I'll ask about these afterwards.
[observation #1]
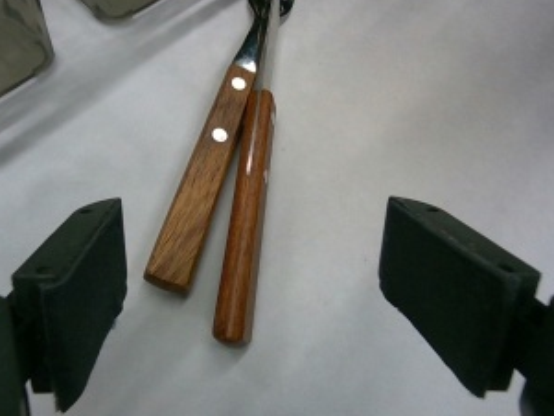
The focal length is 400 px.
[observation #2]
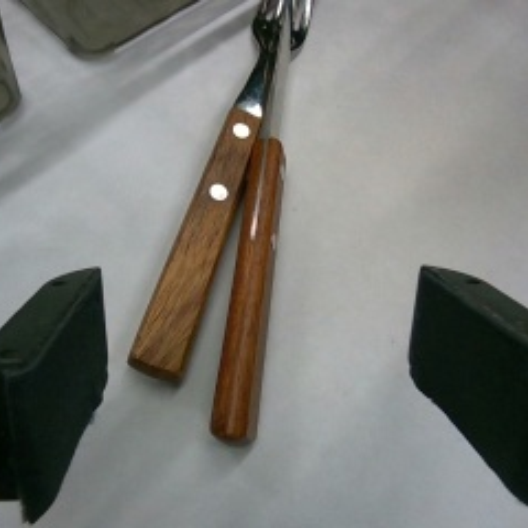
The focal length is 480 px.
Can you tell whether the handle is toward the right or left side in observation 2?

left

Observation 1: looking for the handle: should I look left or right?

left

